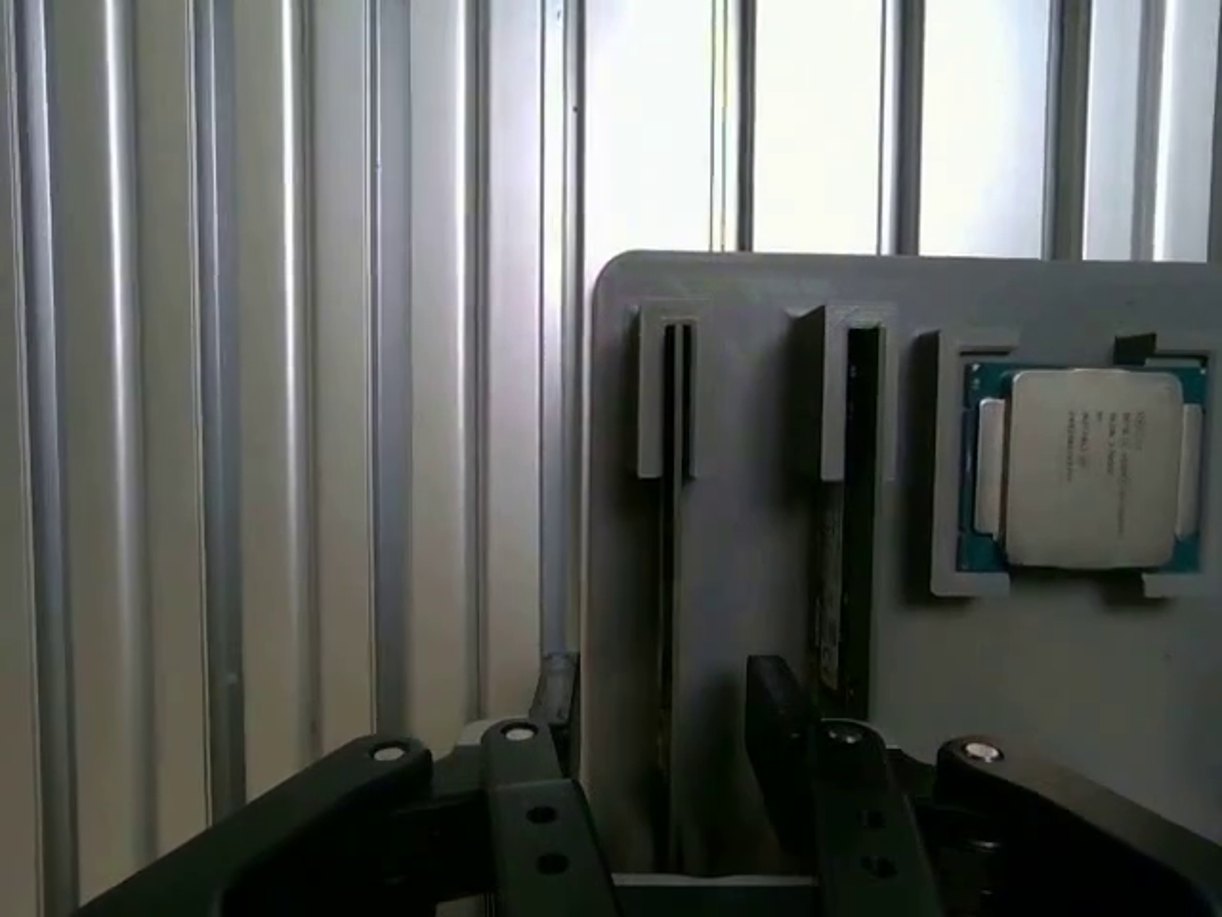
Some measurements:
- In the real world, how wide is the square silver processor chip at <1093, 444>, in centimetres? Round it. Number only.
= 4
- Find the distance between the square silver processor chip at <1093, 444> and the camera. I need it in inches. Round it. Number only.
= 6
